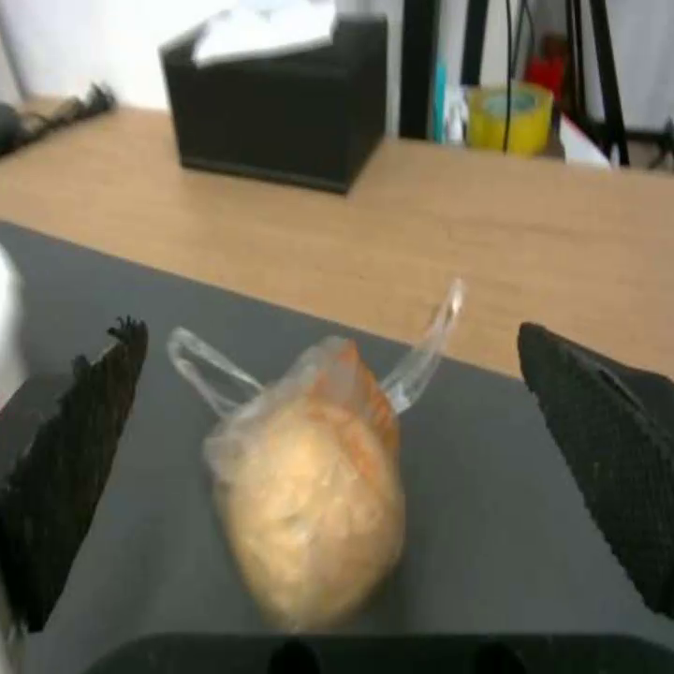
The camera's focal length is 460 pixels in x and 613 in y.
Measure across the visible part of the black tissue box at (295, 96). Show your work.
Actual size ≈ 23.2 cm
Edge pixels: (168, 96), (386, 96)
Size in the image = 386 - 168 = 218 px
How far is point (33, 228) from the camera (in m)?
0.451
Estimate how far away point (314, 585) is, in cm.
17.5
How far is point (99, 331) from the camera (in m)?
0.335
